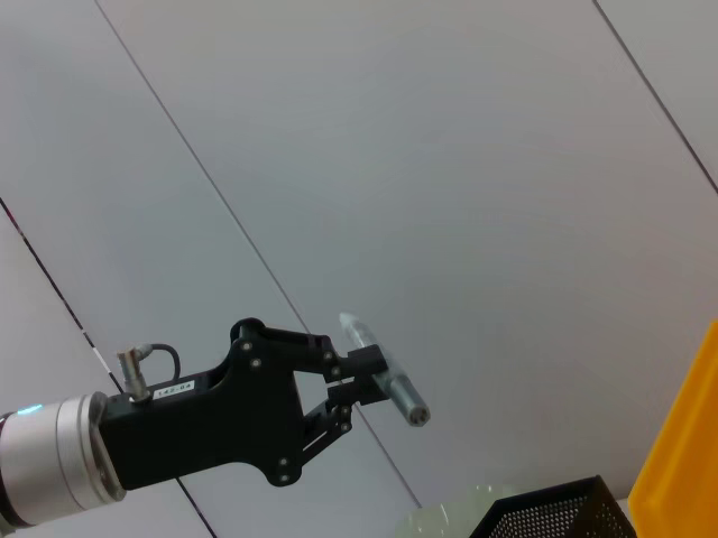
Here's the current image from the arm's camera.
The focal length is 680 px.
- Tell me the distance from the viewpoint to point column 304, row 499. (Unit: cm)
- The camera is 81.9 centimetres from point column 304, row 499.
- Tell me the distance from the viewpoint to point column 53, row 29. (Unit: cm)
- The camera is 76.3 centimetres from point column 53, row 29.
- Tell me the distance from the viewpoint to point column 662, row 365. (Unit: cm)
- The camera is 50.1 centimetres from point column 662, row 365.
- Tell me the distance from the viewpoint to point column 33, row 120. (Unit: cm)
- The camera is 84.9 centimetres from point column 33, row 120.
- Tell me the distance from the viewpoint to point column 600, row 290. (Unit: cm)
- The camera is 50.7 centimetres from point column 600, row 290.
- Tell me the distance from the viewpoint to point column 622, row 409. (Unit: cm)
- The camera is 53.2 centimetres from point column 622, row 409.
